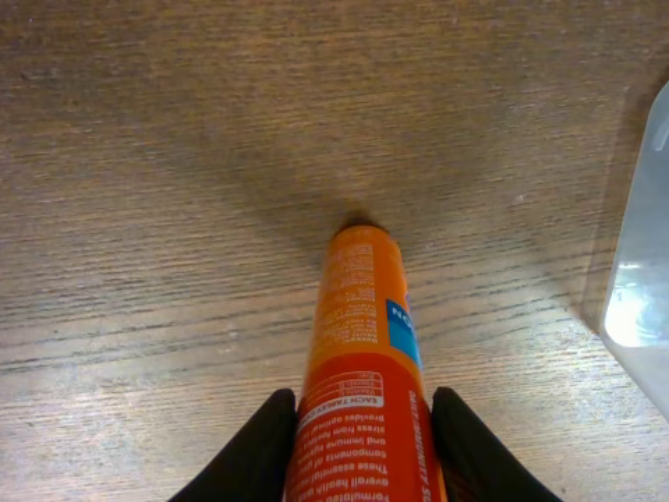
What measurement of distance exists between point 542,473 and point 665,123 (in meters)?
0.167

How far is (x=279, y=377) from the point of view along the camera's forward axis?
0.188 metres

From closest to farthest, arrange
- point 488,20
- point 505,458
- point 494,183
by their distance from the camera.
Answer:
point 505,458
point 488,20
point 494,183

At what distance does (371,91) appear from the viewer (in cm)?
14.5

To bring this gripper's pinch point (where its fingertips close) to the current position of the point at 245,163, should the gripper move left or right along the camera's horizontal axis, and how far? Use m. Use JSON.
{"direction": "left", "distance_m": 0.036}

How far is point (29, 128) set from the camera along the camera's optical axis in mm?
150

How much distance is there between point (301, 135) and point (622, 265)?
13.2 centimetres

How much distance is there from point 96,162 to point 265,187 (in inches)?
2.17

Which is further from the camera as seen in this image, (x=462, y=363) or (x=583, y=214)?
(x=462, y=363)

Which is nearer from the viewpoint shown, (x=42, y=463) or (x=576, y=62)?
(x=576, y=62)

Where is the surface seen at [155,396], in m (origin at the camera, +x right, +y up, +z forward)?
(-0.073, -0.060, 0.192)

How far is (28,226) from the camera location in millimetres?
163

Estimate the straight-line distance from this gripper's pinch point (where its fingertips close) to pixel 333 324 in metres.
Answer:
0.021

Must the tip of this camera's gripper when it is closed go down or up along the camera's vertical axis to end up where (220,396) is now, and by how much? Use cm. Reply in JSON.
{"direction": "down", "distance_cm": 2.7}

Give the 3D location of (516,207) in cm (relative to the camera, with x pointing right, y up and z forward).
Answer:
(6.6, 1.6, 15.9)

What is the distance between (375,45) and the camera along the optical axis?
13.9 centimetres

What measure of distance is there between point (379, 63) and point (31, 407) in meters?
0.192

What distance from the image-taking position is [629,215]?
0.160m

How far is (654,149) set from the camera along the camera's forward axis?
0.149 metres

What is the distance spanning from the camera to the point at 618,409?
197mm

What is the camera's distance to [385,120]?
14.8cm

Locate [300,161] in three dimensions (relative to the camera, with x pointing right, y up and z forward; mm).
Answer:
(-11, 30, 153)

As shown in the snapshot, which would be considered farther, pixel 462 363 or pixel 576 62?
pixel 462 363

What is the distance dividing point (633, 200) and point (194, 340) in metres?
0.174

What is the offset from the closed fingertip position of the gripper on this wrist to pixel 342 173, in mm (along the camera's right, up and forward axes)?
(-4, 60, 60)

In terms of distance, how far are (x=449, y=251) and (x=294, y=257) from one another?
0.188ft

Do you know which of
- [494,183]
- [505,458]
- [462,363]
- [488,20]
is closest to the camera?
[505,458]
